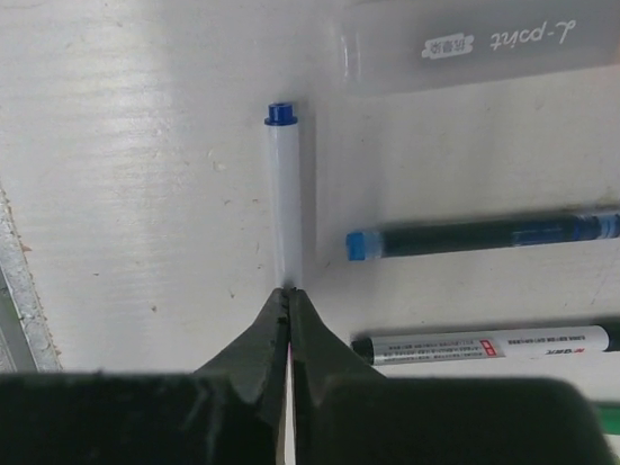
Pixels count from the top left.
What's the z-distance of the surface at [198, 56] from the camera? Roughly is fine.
Approx. 12 centimeters.
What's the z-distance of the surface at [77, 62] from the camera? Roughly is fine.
Approx. 12 centimeters.
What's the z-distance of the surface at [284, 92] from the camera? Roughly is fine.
Approx. 13 centimeters.
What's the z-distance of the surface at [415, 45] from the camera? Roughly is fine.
Approx. 12 centimeters.
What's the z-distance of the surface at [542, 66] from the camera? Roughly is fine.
Approx. 12 centimeters.
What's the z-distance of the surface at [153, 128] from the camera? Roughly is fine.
Approx. 13 centimeters.
